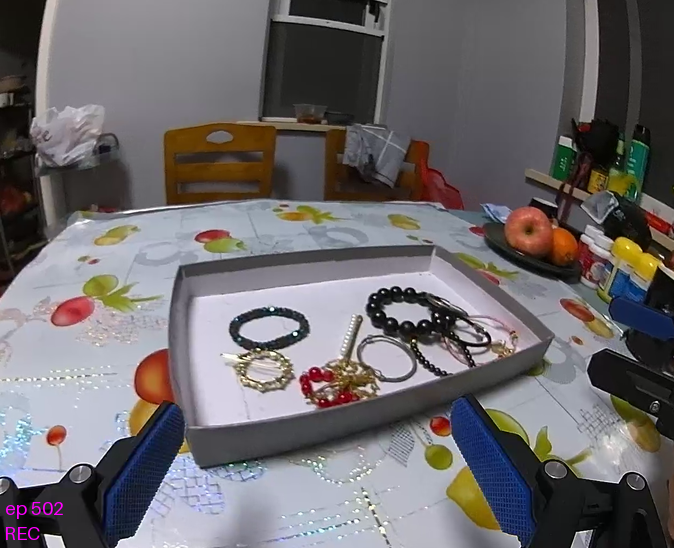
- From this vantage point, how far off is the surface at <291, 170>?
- About 52.4 inches from the camera.
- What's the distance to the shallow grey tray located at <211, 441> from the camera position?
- It's about 5.5 inches away.
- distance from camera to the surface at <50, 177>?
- Maybe 37.5 inches.
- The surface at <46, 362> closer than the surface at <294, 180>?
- yes
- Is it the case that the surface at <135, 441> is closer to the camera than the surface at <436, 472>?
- yes
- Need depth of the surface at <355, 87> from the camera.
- Roughly 52.5 inches from the viewpoint.
